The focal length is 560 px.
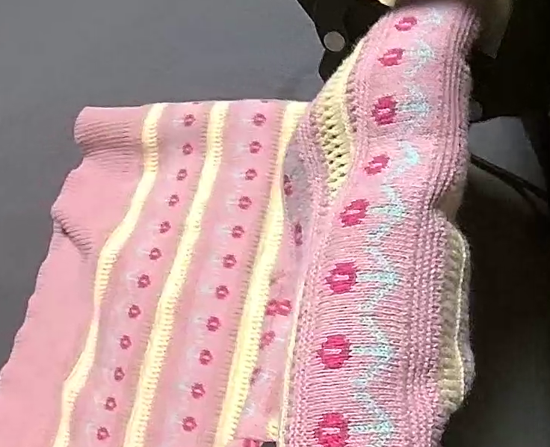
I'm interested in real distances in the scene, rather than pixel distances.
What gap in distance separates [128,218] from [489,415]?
25.9 centimetres

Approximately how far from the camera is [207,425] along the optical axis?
283 millimetres

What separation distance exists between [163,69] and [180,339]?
0.267 metres

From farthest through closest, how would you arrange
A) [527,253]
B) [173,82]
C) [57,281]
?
[173,82] > [57,281] > [527,253]

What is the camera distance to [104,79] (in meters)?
0.499

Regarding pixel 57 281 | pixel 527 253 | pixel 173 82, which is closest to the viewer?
pixel 527 253

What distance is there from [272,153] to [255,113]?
3.3cm

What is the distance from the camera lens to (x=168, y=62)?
1.580 ft

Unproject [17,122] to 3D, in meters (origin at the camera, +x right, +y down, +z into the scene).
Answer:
(-0.259, -0.108, 0.514)

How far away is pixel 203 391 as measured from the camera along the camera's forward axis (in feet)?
0.964

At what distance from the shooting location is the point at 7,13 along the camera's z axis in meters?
0.651

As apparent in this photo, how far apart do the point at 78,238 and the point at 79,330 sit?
0.225 ft

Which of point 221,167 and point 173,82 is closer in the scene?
point 221,167

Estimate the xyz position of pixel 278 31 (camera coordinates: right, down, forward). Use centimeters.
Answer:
(0.0, -16.6, 46.1)

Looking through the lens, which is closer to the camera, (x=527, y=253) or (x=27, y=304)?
(x=527, y=253)

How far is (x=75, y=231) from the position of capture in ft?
1.257

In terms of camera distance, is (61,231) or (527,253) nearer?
(527,253)

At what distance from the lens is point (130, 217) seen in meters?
0.370

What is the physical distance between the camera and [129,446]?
0.292 meters

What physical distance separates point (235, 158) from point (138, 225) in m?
0.078

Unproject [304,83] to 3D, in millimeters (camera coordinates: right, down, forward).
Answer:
(21, -109, 422)

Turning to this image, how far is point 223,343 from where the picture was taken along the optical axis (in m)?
0.305

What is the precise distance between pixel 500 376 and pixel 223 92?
0.982ft
